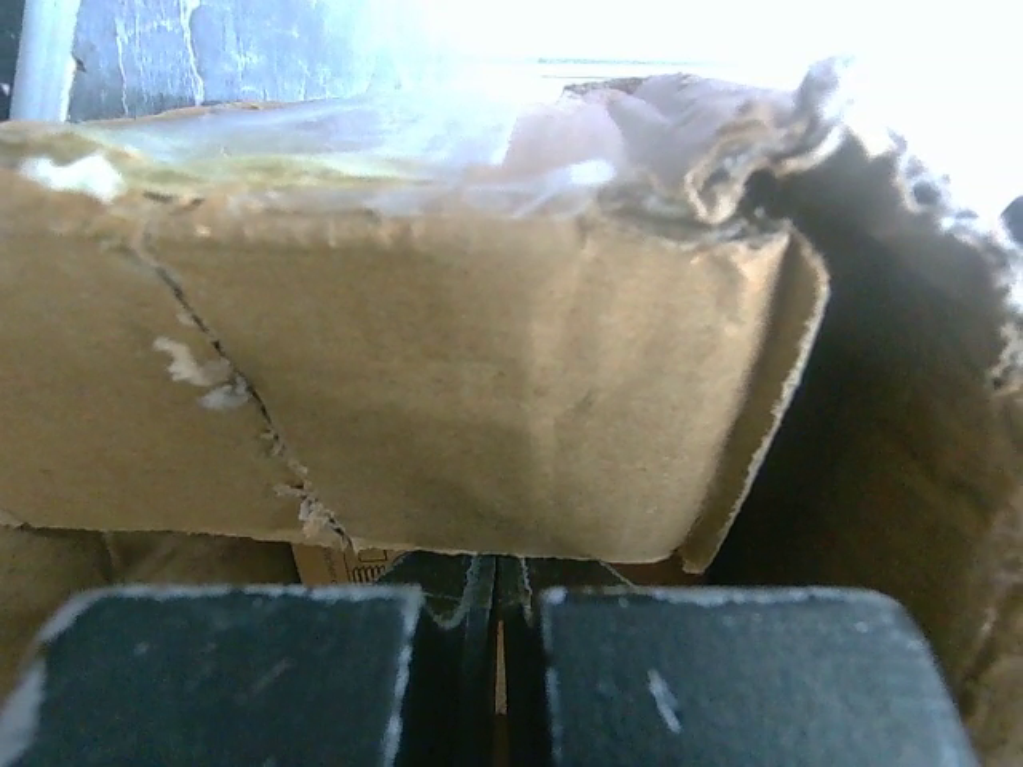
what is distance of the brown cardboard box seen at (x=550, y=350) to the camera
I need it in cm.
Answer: I'd say 6.3cm.
